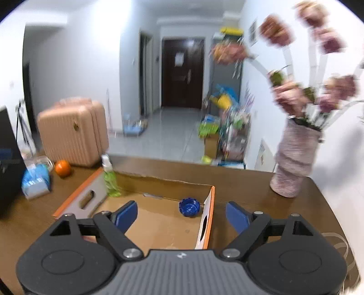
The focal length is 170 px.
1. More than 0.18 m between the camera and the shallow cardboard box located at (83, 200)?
yep
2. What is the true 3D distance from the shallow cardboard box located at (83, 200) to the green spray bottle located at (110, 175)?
9.7 cm
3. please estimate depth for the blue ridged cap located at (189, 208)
40.9 cm
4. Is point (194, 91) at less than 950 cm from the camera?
yep
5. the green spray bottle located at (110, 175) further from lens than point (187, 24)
nope
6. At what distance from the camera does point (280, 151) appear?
44.7 cm
